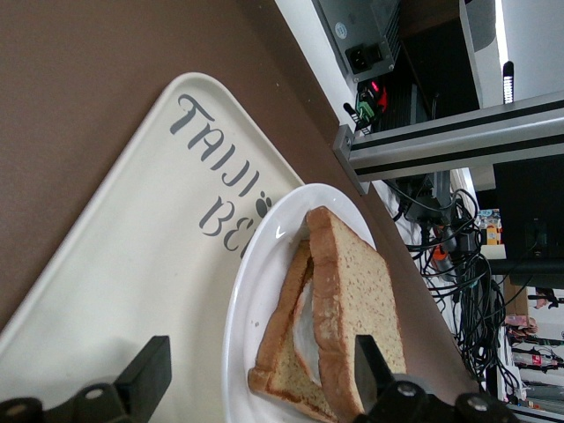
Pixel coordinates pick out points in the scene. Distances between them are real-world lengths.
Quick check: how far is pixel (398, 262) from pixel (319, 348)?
The distance from pixel (398, 262) to pixel (319, 348) is 0.338 meters.
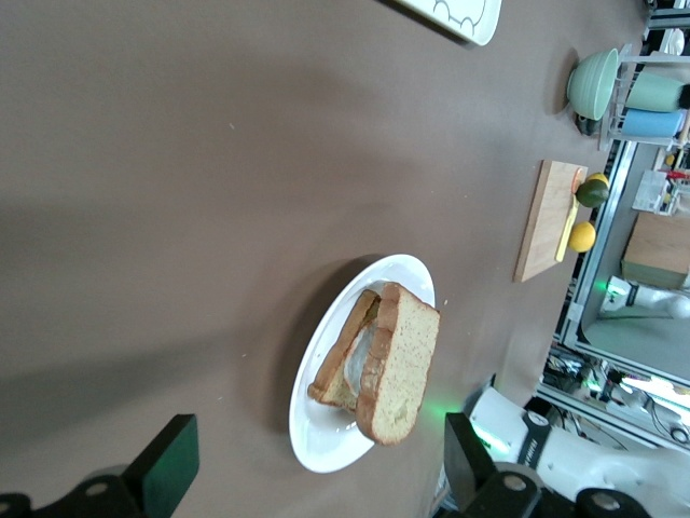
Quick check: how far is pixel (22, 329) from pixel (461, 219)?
The distance from pixel (22, 329) to pixel (461, 219) is 0.479 meters.
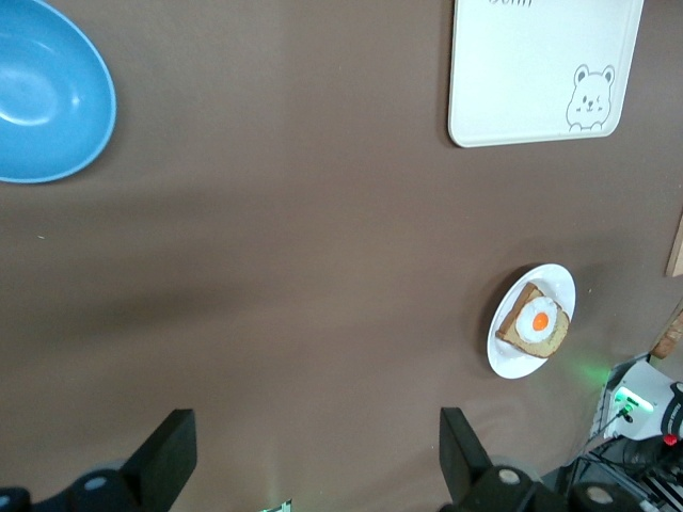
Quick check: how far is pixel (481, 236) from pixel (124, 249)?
The distance from pixel (481, 236) to pixel (124, 249) is 0.499 meters.
